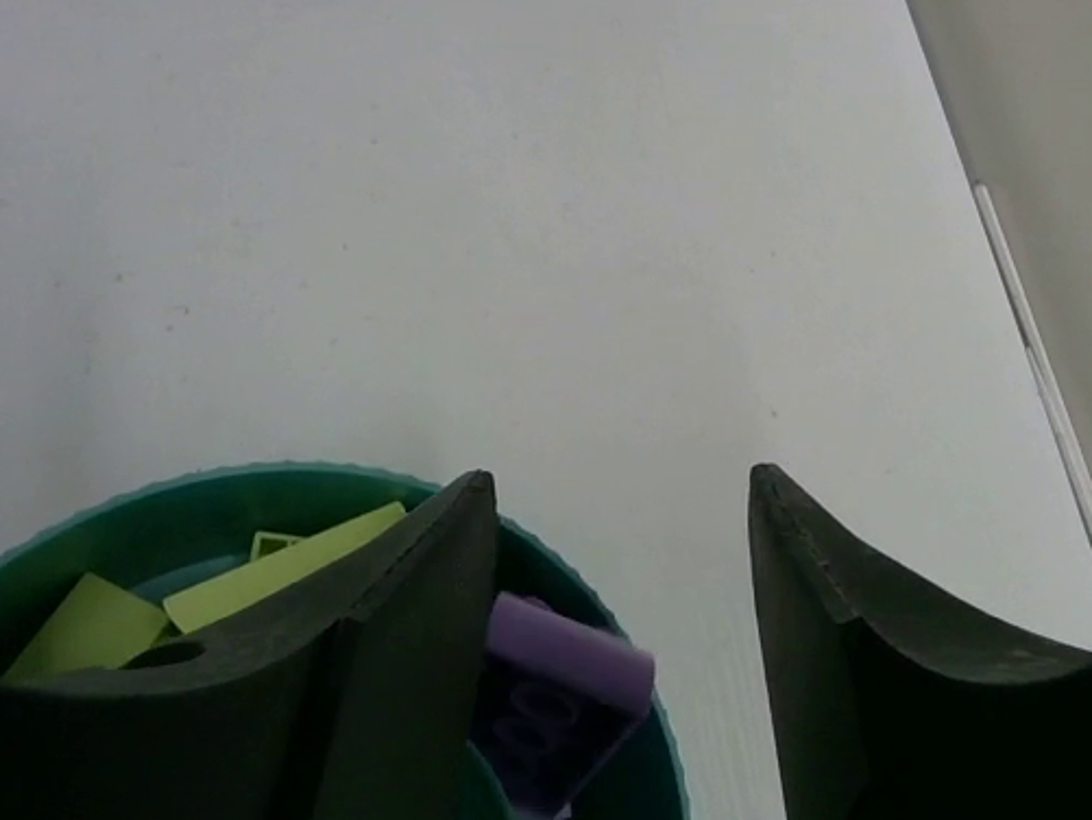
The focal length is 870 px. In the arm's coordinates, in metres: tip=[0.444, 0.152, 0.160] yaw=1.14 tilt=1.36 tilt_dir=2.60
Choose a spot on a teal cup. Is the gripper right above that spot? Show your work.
Teal cup: pixel (280, 478)
Spot straight below the gripper: (536, 548)
Gap right in the image ~ -0.053 m
Gap up in the image ~ 0.010 m
Image right, in the arm's axes = (cos(yaw), sin(yaw)) = (cos(1.14), sin(1.14)) = (0.418, 0.909)
Image up, in the arm's axes = (-sin(yaw), cos(yaw)) = (-0.909, 0.418)
Move = gap right * image right + gap up * image up = -0.053 * (0.418, 0.909) + 0.010 * (-0.909, 0.418) = (-0.031, -0.044) m
Goal = tip + move = (0.444, 0.152) + (-0.031, -0.044) = (0.413, 0.108) m
Length of the move = sqrt((-0.031)**2 + (-0.044)**2) = 0.054 m
Lined up (within 0.02 m)? 0.054 >= 0.02, so no
